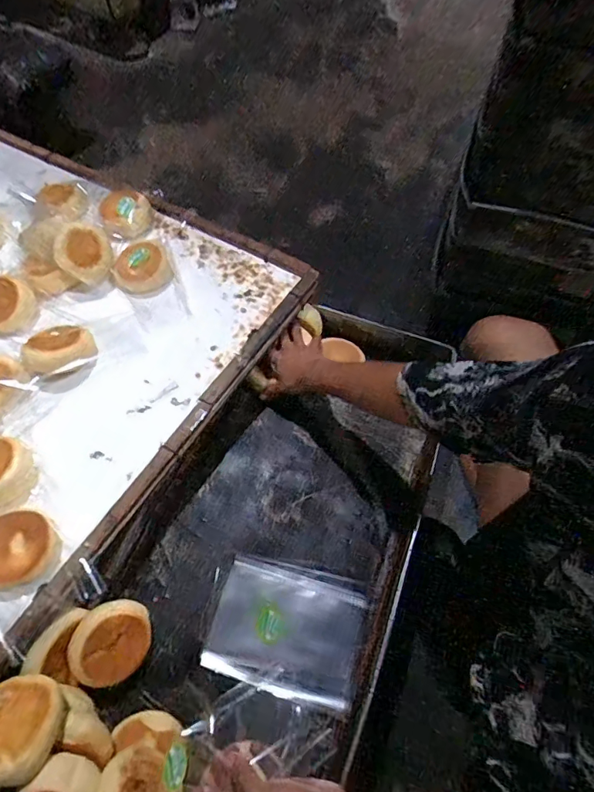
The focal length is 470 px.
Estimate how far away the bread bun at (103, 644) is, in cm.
57.0
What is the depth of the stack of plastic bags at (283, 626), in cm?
60.1
